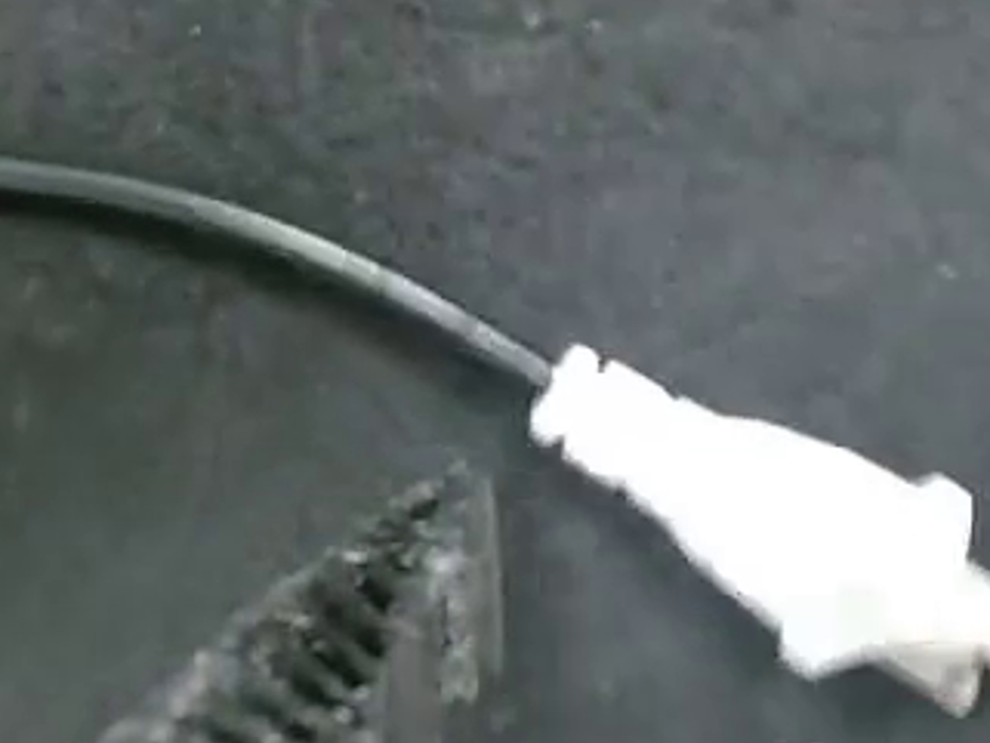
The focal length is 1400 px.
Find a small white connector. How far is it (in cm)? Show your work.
Pixel: (840, 550)
Edges: (766, 622), (830, 445)
Size in the image = sqrt((830 - 766)**2 + (622 - 445)**2) = 188 px
True size ~ 2.0 cm
Distance = focal length * true size / size in the image = 1400 * 2.0 / 188 = 14.9 cm
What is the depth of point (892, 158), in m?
0.15
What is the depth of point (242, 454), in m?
0.13
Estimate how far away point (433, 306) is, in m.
0.14
